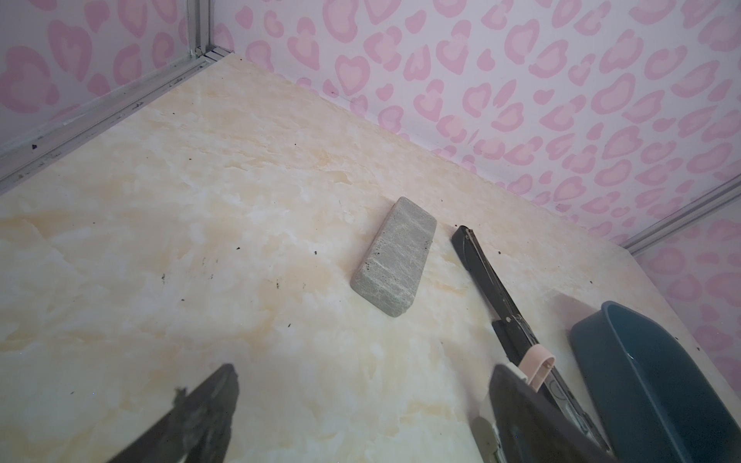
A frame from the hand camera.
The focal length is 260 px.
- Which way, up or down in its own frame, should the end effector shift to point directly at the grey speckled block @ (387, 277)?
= down
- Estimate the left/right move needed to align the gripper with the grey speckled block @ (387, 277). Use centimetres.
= right 3.1
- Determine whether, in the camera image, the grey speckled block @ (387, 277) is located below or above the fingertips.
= above
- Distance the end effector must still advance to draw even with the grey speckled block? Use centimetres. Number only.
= 16.3
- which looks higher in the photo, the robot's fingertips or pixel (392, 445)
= the robot's fingertips
